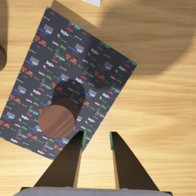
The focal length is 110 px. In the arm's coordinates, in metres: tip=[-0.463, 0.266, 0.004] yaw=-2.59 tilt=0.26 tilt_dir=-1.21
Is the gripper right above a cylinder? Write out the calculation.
Cylinder: at (58, 118)
Where the gripper would land: (96, 112)
Offset right in the picture ≈ -0.052 m
Offset up in the picture ≈ 0.009 m, ignoring height (the point only appears below the landing spot because of the viewpoint)
Picture right, in the arm's axes = (cos(yaw), sin(yaw)) = (cos(-2.59), sin(-2.59)) = (-0.852, -0.524)
Picture up, in the arm's axes = (-sin(yaw), cos(yaw)) = (0.524, -0.852)
Move = offset right × picture right + offset up × picture up = -0.052 × (-0.852, -0.524) + 0.009 × (0.524, -0.852) = (0.049, 0.020) m
New position = tip + move = (-0.463, 0.266) + (0.049, 0.020) = (-0.414, 0.286) m
Distance to move = √(0.049² + 0.020²) = 0.053 m
Lined up (within 0.02 m)? 0.053 ≥ 0.02, so no
